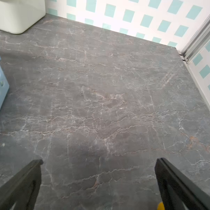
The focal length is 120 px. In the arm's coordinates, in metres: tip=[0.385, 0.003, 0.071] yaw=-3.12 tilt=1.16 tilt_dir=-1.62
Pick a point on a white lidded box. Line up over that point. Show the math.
White lidded box: at (4, 16)
Going straight down, the gripper lands at: (89, 180)
Gap right in the image ~ -0.196 m
Gap up in the image ~ 0.257 m
Image right, in the arm's axes = (cos(yaw), sin(yaw)) = (cos(-3.12), sin(-3.12)) = (-1.000, -0.022)
Image up, in the arm's axes = (-sin(yaw), cos(yaw)) = (0.022, -1.000)
Move = gap right * image right + gap up * image up = -0.196 * (-1.000, -0.022) + 0.257 * (0.022, -1.000) = (0.202, -0.253) m
New position = tip + move = (0.385, 0.003) + (0.202, -0.253) = (0.587, -0.250) m
Length of the move = sqrt(0.202**2 + (-0.253)**2) = 0.324 m
Lined up before moving (within 0.02 m)? 0.324 >= 0.02, so no
